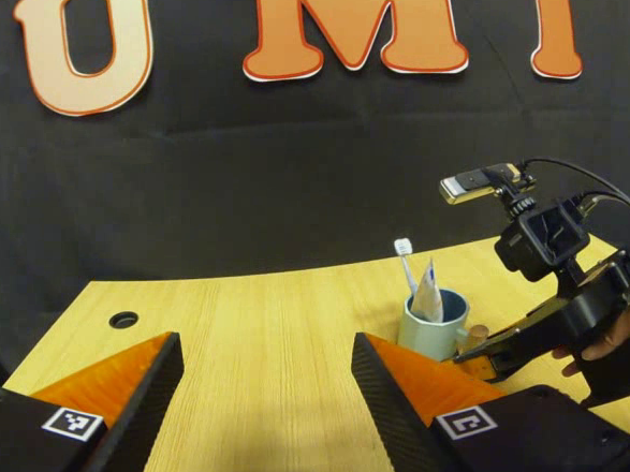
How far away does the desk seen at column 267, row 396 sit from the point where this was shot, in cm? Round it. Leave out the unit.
42
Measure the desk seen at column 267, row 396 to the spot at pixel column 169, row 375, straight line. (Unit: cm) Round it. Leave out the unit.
35
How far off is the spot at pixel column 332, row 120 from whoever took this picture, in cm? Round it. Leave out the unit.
54
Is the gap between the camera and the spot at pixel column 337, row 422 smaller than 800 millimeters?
yes
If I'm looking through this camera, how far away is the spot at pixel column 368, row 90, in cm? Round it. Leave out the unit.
52
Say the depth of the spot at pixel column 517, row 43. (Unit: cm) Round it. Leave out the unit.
48
